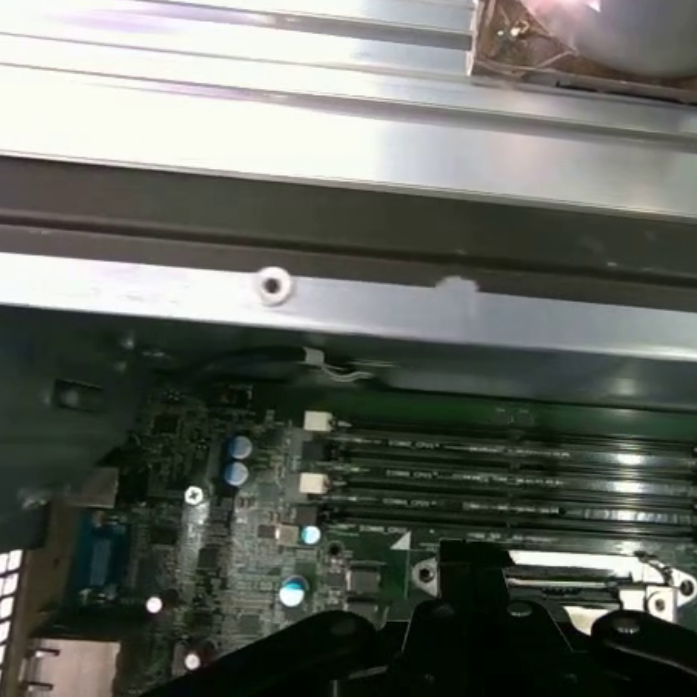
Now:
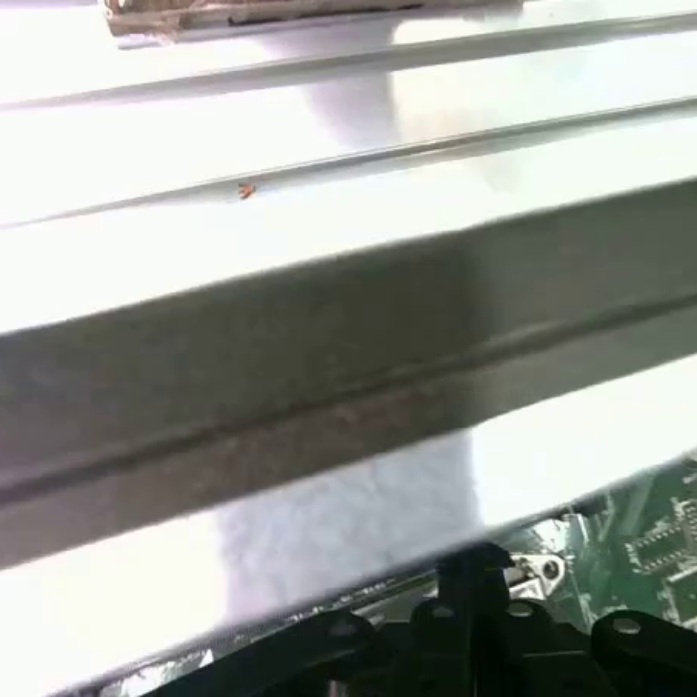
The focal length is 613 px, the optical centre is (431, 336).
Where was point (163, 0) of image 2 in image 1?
[518, 58]
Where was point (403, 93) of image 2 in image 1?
[674, 170]
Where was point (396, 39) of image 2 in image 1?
[682, 127]
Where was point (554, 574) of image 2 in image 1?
[688, 593]
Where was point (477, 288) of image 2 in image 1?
hidden
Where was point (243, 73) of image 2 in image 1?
[555, 123]
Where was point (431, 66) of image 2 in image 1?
out of view
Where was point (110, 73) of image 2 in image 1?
[460, 99]
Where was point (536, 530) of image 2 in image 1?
[684, 550]
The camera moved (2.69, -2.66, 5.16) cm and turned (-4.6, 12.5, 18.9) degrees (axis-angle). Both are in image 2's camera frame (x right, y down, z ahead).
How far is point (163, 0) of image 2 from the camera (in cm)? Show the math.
Match in image 1: (518, 58)
Lens distortion: small
With the camera's turn undone = (518, 58) rotated by (4.6, -12.5, -18.9) degrees = (279, 2)
Parallax in x = 279 - 163 = 116 px
Pixels from centre = 279 - 431 = -152 px
Depth = (focal length · move right - pixels from centre · move ahead) / parallax = (613 · 2.69 - (-152) · 5.16) / 116 = (1648.97 - (-784.32)) / 116 = 2433.29 / 116 = 21.0 cm
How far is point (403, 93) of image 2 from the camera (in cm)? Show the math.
Match in image 1: (674, 170)
Lens distortion: small
With the camera's turn undone = (674, 170) rotated by (4.6, -12.5, -18.9) degrees = (465, 79)
Parallax in x = 465 - 403 = 62 px
Pixels from centre = 465 - 431 = 34 px
Depth = (focal length · move right - pixels from centre · move ahead) / parallax = (613 · 2.69 - 34 · 5.16) / 62 = (1648.97 - 175.44) / 62 = 1473.53 / 62 = 23.8 cm
